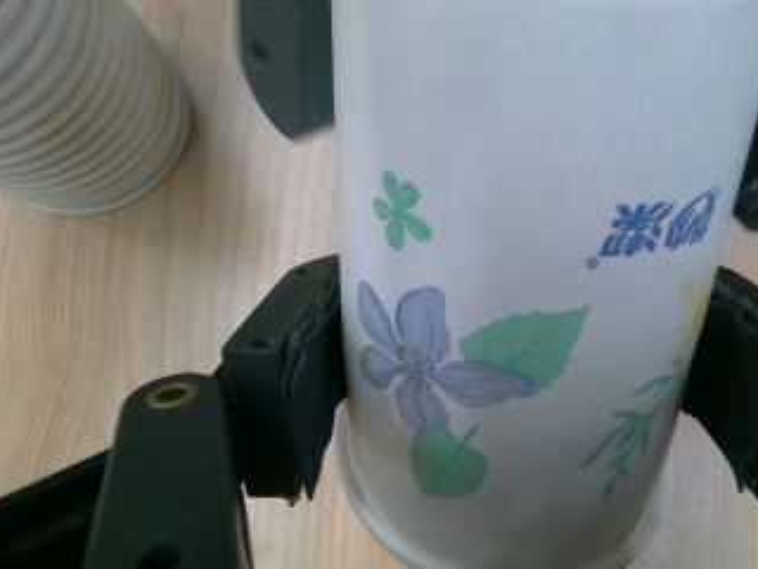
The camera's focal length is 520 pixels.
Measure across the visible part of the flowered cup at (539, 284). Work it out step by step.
True span ≈ 5.3 cm
Opposite edges: (342, 284), (709, 284)
Span in pixels = 709 - 342 = 367 px
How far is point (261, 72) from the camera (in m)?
0.077
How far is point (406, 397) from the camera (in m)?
0.076
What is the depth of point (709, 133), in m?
0.057
